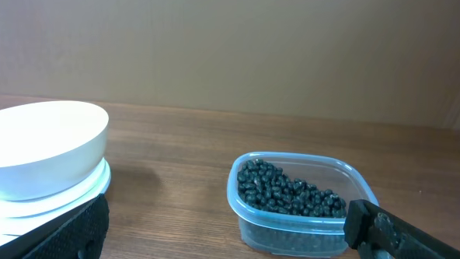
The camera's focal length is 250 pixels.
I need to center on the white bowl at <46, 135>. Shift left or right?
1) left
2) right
1) left
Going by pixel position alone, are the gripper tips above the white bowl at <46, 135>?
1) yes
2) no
2) no
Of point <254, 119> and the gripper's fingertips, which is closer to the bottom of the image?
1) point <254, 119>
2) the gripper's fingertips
2) the gripper's fingertips
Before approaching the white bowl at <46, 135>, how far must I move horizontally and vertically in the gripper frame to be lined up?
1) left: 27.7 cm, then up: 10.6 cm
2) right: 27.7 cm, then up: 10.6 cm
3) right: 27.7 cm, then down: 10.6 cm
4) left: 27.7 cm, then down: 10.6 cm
4) left: 27.7 cm, then down: 10.6 cm
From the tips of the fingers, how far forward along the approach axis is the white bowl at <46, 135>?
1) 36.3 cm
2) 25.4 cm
2) 25.4 cm
